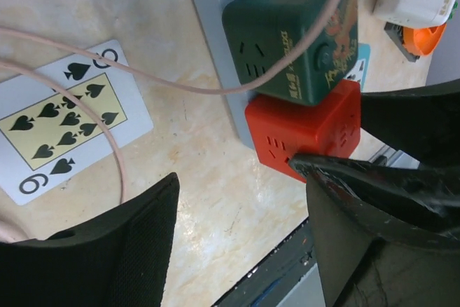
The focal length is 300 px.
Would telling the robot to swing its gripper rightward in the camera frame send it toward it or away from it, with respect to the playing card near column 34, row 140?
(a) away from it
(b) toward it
(a)
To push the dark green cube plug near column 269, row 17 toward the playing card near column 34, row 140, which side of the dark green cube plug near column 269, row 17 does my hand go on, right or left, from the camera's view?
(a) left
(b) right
(b)
